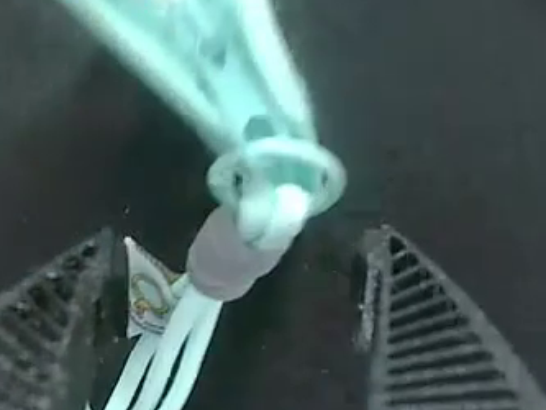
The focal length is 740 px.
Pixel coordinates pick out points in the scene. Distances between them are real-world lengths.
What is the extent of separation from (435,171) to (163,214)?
12.6cm

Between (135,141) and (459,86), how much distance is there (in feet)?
0.536

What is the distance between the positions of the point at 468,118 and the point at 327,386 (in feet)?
0.488

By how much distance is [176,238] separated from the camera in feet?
0.947

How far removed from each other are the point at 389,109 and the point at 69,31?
148 millimetres

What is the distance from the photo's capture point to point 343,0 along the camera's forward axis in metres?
0.364

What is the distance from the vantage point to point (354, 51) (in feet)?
1.158

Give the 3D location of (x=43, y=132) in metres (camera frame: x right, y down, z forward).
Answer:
(-0.090, -0.028, 0.286)

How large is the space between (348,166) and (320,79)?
1.73 inches

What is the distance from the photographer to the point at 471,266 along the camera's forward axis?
0.326 meters

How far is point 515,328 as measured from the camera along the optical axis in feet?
1.053

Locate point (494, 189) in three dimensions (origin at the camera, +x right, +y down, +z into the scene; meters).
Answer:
(0.098, -0.008, 0.348)

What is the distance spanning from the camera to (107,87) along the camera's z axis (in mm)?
305

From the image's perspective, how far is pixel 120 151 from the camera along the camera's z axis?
0.967ft

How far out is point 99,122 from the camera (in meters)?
0.297

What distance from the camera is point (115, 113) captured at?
301 millimetres

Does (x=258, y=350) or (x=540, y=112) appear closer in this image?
(x=258, y=350)

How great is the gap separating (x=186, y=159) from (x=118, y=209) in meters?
0.037

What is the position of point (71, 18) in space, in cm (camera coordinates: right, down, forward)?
(-8.8, -8.1, 31.3)
